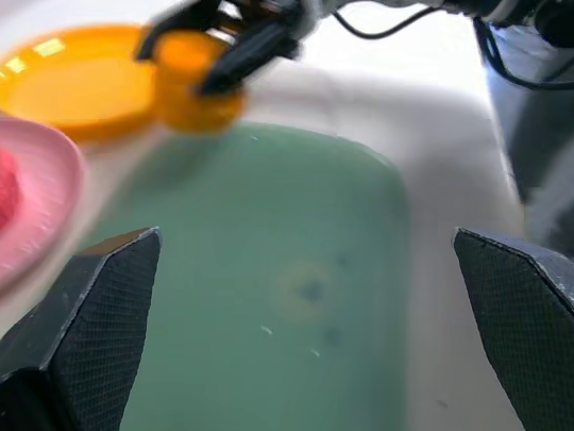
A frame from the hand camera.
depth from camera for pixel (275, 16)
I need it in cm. 27.4 cm.
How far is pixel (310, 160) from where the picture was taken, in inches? 13.3 in.
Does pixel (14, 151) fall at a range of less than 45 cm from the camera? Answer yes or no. Yes.
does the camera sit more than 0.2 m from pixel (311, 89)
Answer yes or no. Yes.
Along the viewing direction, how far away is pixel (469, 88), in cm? 43.2 cm.
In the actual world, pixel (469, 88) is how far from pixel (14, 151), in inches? 16.9 in.
